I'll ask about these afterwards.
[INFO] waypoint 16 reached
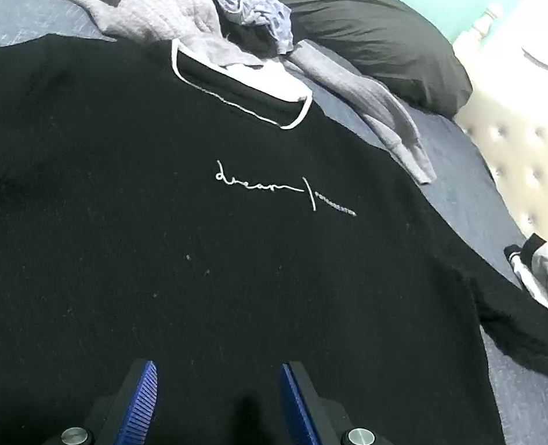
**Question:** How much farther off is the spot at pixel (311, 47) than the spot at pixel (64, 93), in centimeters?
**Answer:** 43.3 centimeters

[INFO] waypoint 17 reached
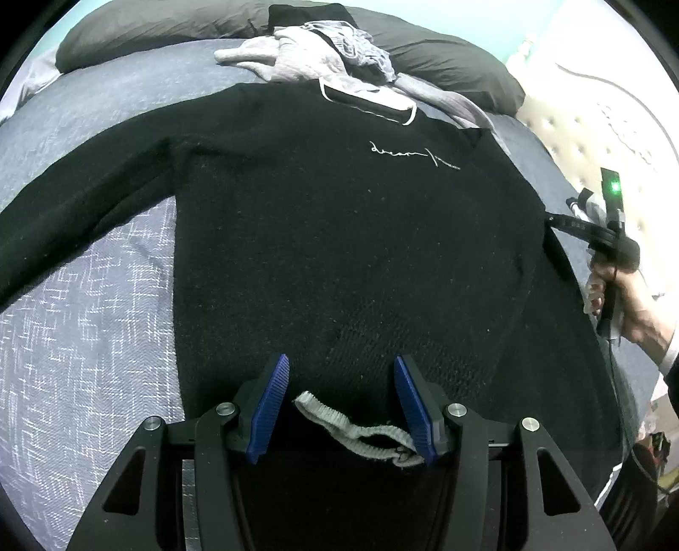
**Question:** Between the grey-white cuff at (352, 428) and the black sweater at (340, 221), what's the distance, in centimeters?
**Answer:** 12.4 centimeters

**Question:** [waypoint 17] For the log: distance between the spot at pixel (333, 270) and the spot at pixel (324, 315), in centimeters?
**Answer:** 2.9 centimeters

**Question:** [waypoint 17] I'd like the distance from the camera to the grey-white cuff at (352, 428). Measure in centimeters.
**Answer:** 10.9 centimeters

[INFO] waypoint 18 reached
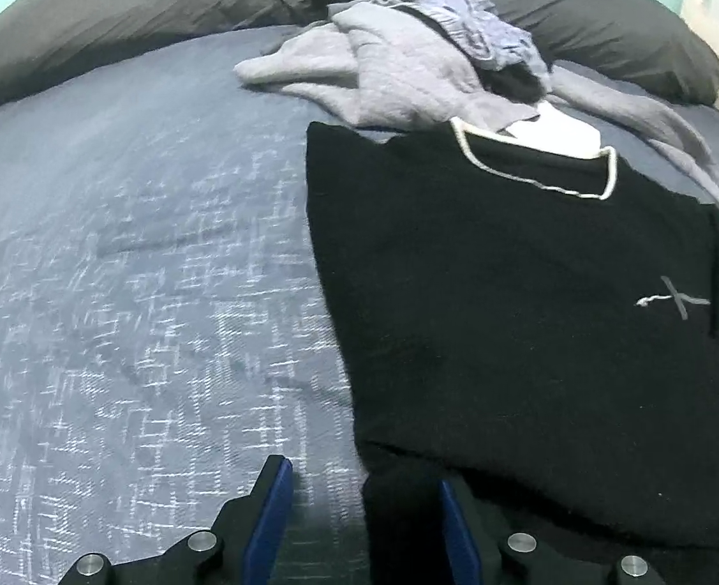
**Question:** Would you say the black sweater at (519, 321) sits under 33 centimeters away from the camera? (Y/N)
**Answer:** Y

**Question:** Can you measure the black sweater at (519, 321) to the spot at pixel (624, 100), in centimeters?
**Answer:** 48.3 centimeters

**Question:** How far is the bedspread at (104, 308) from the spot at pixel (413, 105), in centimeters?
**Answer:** 25.8 centimeters

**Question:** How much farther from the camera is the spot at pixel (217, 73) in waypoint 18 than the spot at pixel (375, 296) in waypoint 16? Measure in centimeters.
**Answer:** 18.1 centimeters

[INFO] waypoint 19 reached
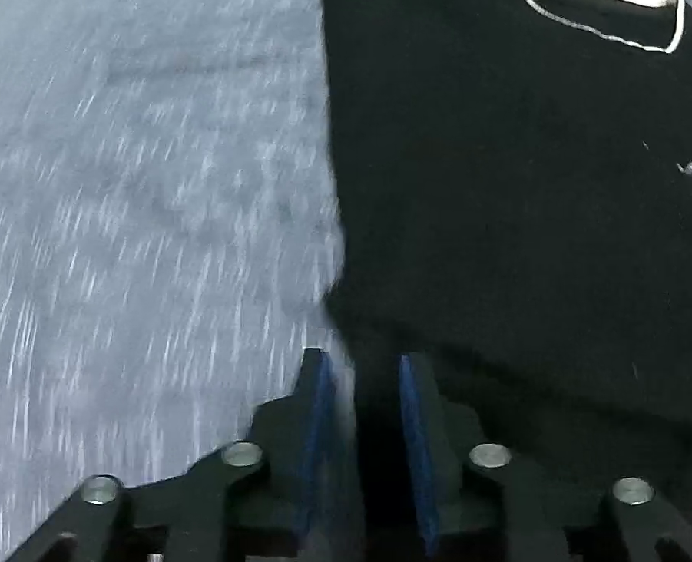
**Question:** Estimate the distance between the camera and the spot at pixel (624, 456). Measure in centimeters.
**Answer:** 13.7 centimeters

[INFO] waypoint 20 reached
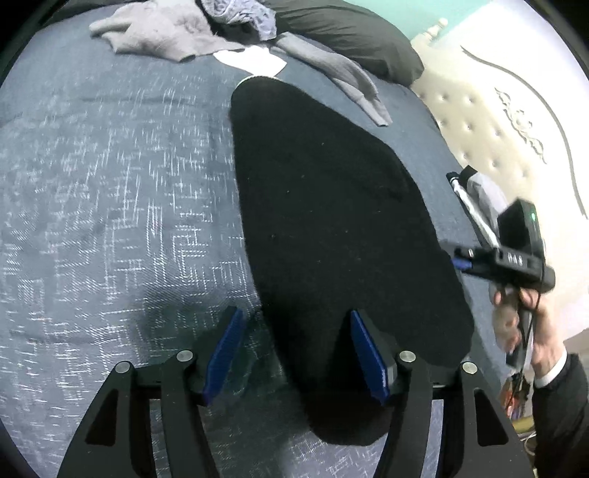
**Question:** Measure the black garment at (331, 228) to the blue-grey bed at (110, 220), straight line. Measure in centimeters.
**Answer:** 15.0 centimeters

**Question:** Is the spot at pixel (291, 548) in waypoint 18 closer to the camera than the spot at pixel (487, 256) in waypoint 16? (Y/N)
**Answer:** Y

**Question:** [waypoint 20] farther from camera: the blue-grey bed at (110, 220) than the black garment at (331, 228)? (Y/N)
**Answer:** N

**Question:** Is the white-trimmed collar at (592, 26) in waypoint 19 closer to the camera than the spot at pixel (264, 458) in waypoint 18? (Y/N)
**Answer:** N

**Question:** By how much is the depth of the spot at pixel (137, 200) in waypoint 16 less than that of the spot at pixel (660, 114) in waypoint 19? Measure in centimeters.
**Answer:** 3.5 centimeters

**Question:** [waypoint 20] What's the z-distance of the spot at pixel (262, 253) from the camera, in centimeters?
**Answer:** 14.6 centimeters

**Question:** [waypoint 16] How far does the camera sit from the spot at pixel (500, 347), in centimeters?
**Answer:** 38.1 centimeters

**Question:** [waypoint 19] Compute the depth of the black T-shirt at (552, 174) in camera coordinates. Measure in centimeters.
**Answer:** 18.3 centimeters

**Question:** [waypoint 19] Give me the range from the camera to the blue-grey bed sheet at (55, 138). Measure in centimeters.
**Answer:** 18.8 centimeters

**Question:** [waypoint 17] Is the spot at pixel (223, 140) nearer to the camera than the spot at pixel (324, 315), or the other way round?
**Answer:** The spot at pixel (324, 315)

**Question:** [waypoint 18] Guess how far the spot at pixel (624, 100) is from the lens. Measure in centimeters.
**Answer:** 41.1 centimeters

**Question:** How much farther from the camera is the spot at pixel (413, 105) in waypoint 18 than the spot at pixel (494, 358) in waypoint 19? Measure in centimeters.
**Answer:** 13.8 centimeters

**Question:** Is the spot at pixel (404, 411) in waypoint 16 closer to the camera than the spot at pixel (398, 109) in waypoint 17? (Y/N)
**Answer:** Y

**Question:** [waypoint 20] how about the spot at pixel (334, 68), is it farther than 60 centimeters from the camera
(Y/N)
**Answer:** N

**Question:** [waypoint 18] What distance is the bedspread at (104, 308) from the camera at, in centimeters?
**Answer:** 17.1 centimeters

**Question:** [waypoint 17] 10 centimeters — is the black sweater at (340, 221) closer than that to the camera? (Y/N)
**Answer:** N

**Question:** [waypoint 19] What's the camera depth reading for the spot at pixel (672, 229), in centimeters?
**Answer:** 17.7 centimeters

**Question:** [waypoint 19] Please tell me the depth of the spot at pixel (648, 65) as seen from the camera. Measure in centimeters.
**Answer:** 23.3 centimeters

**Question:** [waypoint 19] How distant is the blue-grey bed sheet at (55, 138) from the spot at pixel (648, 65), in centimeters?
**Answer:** 34.4 centimeters

